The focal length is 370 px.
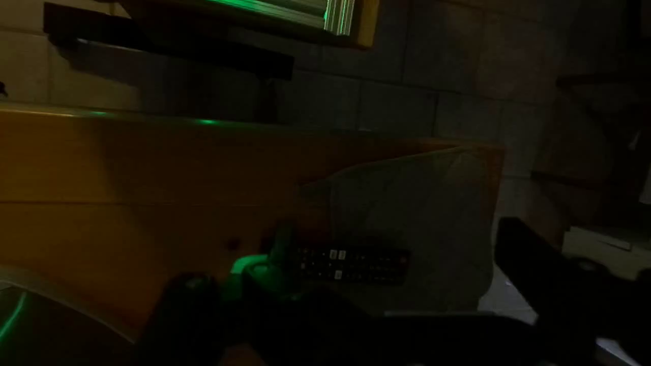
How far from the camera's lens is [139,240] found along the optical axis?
372mm

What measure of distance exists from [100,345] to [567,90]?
181.8 centimetres

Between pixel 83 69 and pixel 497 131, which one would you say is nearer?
pixel 83 69

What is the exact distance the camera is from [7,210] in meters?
0.335

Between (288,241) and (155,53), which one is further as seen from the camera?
(155,53)

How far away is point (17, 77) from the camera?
100.0cm

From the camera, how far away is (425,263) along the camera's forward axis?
18.39 inches

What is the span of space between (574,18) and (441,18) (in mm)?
630

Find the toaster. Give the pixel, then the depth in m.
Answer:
[46, 326], 0.310 m

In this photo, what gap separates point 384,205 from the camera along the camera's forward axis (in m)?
0.438

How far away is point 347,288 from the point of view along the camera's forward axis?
44.8 cm

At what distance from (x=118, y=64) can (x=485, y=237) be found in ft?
3.519

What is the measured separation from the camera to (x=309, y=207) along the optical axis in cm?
41.8

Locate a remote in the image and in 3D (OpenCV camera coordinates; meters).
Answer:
(356, 262), at (0.032, 0.086, 0.416)

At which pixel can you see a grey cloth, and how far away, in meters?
(417, 203), 0.448 meters

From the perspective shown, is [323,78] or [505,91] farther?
[505,91]

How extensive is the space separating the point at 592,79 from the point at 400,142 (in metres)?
1.515

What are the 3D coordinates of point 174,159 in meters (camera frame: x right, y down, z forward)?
(-0.151, -0.025, 0.367)

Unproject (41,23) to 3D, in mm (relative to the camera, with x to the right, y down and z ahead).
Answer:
(-760, -431, 996)

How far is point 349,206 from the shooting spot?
42.6 cm
